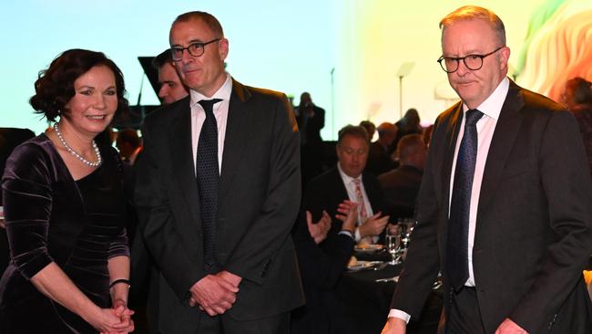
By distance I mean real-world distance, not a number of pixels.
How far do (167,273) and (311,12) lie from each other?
7.35 meters

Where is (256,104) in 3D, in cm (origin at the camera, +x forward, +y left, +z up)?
(294, 14, 23)

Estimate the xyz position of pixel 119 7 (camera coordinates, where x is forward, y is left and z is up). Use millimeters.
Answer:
(8727, 1901, 1714)

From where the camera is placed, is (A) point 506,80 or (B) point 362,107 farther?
(B) point 362,107

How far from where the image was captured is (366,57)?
11.3 metres

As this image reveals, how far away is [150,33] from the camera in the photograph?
8711 mm

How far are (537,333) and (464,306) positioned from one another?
247 mm

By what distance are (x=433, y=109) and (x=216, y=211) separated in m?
8.77

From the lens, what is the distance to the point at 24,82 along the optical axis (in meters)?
7.88

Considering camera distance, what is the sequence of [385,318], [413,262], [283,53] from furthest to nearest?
[283,53] > [385,318] > [413,262]

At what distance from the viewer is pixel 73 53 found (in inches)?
103

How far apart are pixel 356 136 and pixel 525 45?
6.47m

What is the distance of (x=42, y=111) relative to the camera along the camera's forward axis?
262 centimetres

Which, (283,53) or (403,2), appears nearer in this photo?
(283,53)

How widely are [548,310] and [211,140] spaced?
4.33 ft

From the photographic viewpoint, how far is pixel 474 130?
231cm

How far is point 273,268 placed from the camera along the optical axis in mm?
2840

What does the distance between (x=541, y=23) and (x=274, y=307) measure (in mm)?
9338

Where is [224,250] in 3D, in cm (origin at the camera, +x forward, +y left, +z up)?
(282, 25, -29)

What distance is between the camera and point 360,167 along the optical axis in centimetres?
536

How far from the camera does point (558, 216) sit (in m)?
2.10

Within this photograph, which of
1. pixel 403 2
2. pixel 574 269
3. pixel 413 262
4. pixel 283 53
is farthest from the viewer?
pixel 403 2

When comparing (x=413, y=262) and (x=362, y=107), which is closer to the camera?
(x=413, y=262)
